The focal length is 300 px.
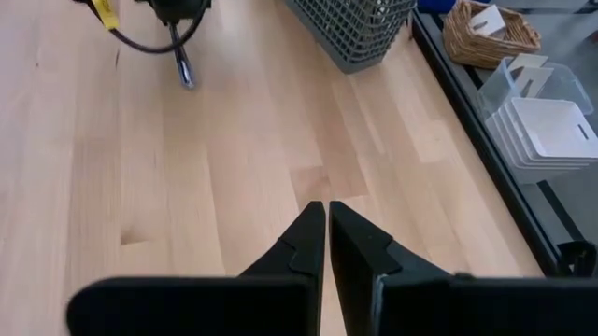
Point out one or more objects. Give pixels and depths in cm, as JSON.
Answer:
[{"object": "basket", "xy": [486, 34], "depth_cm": 168.7}]

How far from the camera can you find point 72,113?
353 millimetres

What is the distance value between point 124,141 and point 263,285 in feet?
1.23

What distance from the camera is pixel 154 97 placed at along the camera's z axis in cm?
38.4

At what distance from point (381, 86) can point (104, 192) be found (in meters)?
0.40

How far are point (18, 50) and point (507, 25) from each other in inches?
89.36

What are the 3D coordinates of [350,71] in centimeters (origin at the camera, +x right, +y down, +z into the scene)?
(8.1, -14.9, 46.5)

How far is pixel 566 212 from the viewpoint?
4.969 feet

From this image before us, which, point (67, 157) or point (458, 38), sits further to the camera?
point (458, 38)

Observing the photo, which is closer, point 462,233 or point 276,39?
point 462,233

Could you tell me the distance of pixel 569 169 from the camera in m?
1.33

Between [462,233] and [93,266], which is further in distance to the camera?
[462,233]

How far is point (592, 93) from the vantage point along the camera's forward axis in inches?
79.16

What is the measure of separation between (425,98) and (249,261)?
1.198 ft

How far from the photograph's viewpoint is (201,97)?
0.40 m

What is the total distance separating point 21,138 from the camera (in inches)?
12.90

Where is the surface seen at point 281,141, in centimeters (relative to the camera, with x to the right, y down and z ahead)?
(-2.1, -3.4, 39.0)

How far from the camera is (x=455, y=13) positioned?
68.87 inches
